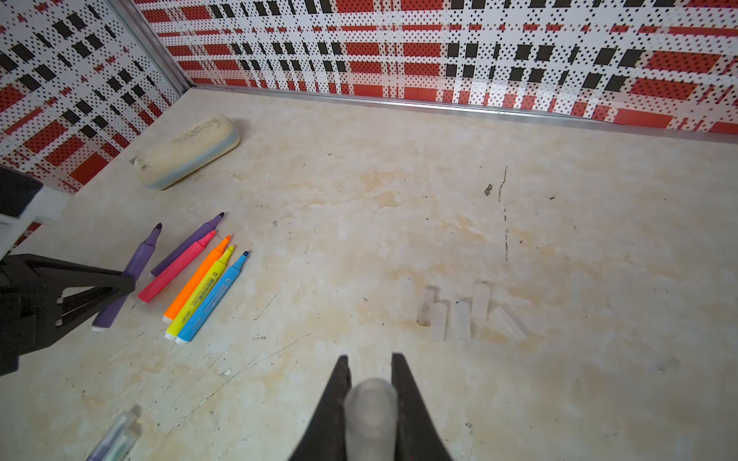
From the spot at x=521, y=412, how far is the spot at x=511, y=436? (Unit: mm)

22 millimeters

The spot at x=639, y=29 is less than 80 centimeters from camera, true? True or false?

True

